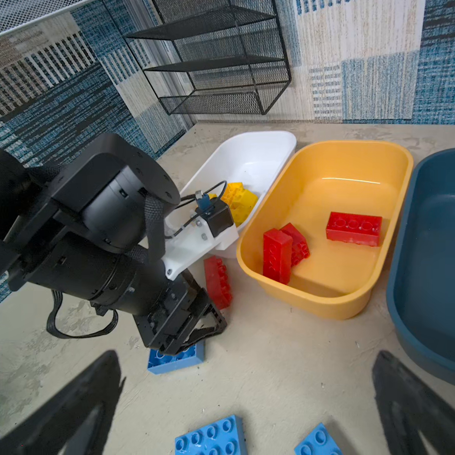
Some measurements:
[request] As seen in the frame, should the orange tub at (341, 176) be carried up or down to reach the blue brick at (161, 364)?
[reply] down
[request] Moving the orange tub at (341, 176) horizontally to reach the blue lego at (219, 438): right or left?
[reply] left
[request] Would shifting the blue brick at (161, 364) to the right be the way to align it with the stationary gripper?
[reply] yes
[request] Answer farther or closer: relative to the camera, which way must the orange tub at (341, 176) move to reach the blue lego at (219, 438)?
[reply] closer
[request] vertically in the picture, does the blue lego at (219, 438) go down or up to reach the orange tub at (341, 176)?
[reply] up
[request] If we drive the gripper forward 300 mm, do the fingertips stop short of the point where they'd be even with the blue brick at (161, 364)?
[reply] no
